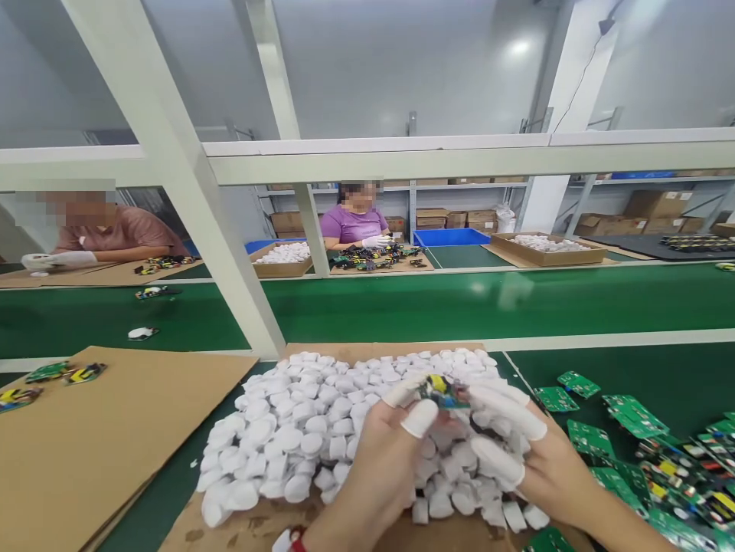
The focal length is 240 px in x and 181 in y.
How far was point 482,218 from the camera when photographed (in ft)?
10.81

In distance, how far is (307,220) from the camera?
0.74 metres

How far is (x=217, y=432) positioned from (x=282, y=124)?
2.565ft

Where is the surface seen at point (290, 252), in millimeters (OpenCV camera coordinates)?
(-335, -142, 1102)

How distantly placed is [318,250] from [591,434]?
2.534ft

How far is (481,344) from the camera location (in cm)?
44.4

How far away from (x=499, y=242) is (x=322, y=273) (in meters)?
0.81

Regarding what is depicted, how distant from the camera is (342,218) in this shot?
131.0 centimetres

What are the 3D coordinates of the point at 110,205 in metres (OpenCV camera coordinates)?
(-1.159, -0.434, 1.208)

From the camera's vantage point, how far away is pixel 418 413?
19.5cm

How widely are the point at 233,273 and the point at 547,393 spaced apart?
0.50m

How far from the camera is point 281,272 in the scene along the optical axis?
2.938 feet

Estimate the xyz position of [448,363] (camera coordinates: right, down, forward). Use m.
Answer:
(0.130, 0.184, 0.373)

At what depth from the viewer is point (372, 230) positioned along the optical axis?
4.547ft

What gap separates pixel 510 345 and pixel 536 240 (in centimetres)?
93.9

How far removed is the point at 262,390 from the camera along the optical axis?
1.044 ft

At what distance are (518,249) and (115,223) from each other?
1859 millimetres

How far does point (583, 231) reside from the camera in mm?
3197
